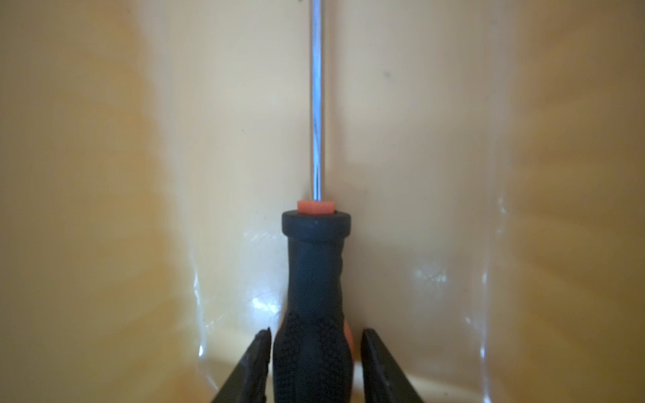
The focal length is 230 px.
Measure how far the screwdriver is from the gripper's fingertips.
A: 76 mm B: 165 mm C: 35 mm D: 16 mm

D

